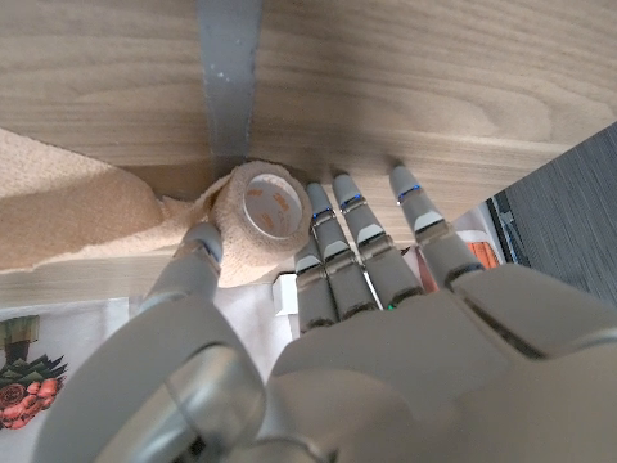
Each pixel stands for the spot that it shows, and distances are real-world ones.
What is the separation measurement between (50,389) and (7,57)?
39.9 centimetres

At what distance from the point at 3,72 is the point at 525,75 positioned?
19.7 centimetres

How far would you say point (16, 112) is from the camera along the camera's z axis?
11.3cm

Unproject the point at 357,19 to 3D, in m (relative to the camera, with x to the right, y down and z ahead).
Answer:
(0.017, -0.064, 0.095)

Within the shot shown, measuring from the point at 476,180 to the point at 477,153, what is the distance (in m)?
0.040

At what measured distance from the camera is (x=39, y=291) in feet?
1.042

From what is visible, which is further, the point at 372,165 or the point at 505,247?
the point at 505,247

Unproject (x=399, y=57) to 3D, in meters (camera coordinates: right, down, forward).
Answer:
(0.035, -0.061, 0.109)

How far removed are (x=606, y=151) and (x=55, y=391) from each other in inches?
68.19

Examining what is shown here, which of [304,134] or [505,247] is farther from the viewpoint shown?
[505,247]

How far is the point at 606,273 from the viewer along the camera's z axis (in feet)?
3.566

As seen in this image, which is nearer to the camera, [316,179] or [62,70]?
[62,70]

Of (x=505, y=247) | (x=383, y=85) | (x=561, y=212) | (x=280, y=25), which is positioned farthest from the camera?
(x=505, y=247)

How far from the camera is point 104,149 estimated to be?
13.6cm

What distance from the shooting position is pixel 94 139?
13.0cm

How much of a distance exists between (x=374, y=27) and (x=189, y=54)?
0.063m

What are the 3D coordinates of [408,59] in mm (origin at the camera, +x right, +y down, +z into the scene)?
(39, -61, 111)

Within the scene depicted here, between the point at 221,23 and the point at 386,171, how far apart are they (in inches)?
4.73

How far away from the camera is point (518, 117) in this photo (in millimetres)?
148

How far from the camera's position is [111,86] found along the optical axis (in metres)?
0.107

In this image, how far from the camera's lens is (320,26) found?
0.315 feet

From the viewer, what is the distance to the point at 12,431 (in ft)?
1.079

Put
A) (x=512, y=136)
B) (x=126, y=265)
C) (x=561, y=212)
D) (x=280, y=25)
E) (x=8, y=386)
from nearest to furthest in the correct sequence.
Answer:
(x=280, y=25), (x=512, y=136), (x=126, y=265), (x=8, y=386), (x=561, y=212)
